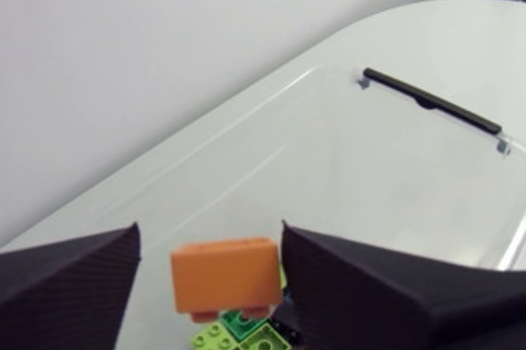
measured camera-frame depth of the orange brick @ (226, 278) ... 10 cm
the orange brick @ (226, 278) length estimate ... 3 cm
